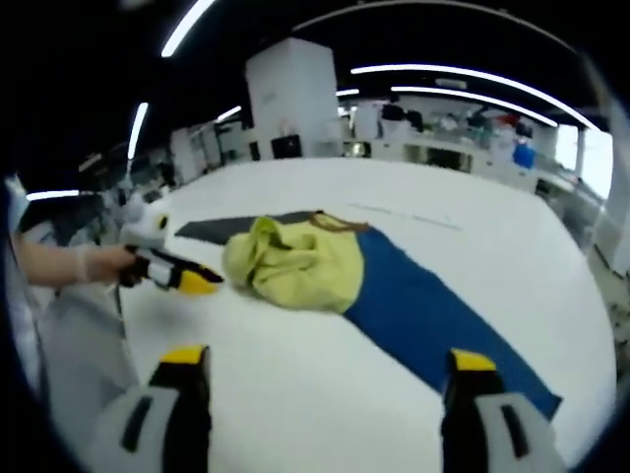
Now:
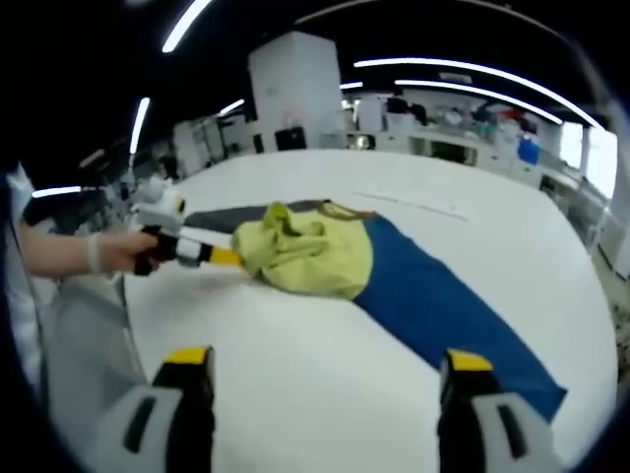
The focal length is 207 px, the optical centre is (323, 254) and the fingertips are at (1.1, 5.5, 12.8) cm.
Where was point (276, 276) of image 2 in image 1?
[266, 290]
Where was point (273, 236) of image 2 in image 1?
[263, 250]
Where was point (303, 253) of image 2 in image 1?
[293, 267]
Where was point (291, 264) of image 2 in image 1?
[281, 278]
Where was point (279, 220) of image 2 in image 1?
[265, 234]
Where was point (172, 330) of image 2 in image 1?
[167, 342]
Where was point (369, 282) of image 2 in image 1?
[359, 296]
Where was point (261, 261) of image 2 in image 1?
[251, 275]
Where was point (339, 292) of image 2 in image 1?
[329, 306]
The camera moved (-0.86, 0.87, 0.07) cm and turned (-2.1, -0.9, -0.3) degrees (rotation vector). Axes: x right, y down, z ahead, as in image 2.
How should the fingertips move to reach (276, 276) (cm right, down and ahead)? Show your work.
In image 1: (266, 290)
Lens distortion: small
Without the rotation = (266, 290) rotated by (2.1, 0.9, 0.3) degrees = (270, 282)
Disparity in x = 270 - 276 = -6 px, too small to triangulate
Depth by eye: about 27.8 cm
Right of the camera: about -6.6 cm
Down from the camera: about 3.0 cm
Offset = (right, down, depth) - fingertips = (-6.6, 3.0, 27.8) - (1.1, 5.5, 12.8) = (-7.7, -2.5, 15.0) cm
Is that point where the fingertips would close? no
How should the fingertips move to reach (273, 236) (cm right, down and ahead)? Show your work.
In image 1: (263, 250)
Lens distortion: small
Without the rotation = (263, 250) rotated by (2.1, 0.9, 0.3) degrees = (266, 242)
Disparity in x = 266 - 273 = -7 px, too small to triangulate
Depth by eye: about 28.9 cm
Right of the camera: about -7.2 cm
Down from the camera: about -2.6 cm
Offset = (right, down, depth) - fingertips = (-7.2, -2.6, 28.9) - (1.1, 5.5, 12.8) = (-8.3, -8.1, 16.1) cm
Is that point where the fingertips would close? no
